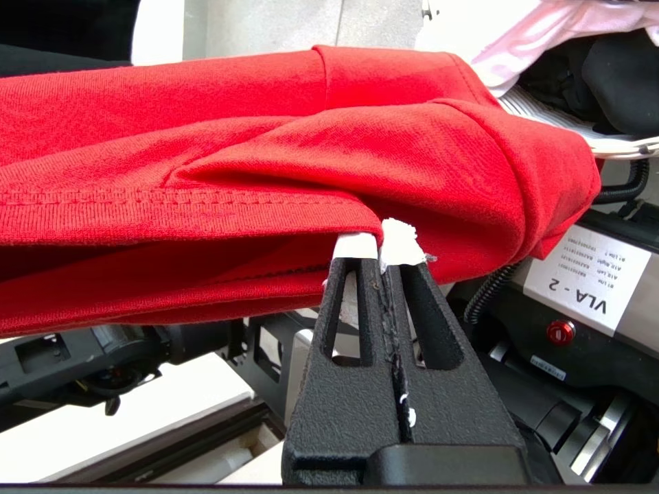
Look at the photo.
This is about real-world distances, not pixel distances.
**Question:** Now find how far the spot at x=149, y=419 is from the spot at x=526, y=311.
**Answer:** approximately 1042 mm

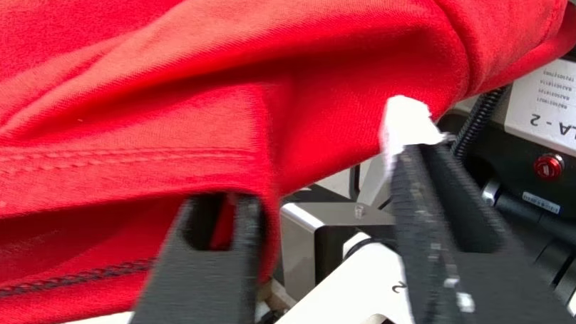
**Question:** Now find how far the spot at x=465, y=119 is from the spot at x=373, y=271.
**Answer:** approximately 240 mm

